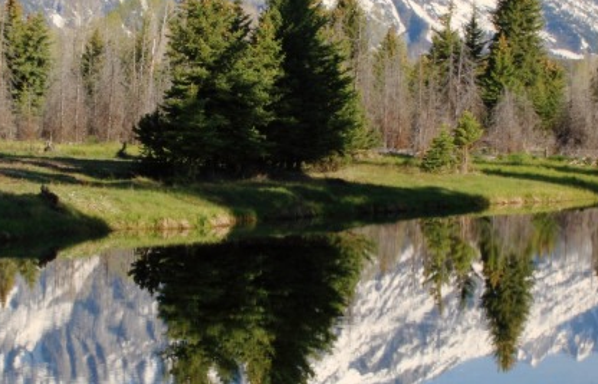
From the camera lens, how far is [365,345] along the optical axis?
74.3ft

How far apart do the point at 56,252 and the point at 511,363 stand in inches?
791

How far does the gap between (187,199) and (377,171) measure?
23338 millimetres

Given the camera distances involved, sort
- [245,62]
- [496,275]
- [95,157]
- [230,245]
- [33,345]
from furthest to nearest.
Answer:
[95,157]
[245,62]
[230,245]
[496,275]
[33,345]

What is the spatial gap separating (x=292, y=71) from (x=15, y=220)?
74.7 feet

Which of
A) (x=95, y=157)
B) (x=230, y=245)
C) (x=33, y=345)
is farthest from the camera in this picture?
(x=95, y=157)

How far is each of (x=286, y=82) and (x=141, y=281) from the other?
29.9m

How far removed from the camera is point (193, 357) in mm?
21163

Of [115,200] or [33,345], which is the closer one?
[33,345]

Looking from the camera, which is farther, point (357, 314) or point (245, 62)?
point (245, 62)

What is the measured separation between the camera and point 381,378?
65.7 feet

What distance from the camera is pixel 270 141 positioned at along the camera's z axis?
58.9m

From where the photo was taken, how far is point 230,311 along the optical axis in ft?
85.8

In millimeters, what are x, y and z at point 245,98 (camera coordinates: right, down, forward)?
(-2529, -4398, 54604)

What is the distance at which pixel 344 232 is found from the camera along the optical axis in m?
46.6

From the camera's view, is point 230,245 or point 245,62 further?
point 245,62

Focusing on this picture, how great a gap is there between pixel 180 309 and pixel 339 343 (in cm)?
534

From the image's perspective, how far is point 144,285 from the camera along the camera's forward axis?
3098cm

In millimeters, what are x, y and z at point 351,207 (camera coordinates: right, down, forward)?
(2573, 773, 56612)

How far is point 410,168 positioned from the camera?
243ft

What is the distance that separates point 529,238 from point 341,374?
27.5 metres

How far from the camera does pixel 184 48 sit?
54.1 meters

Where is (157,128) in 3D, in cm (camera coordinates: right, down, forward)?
(-666, -298, 5477)
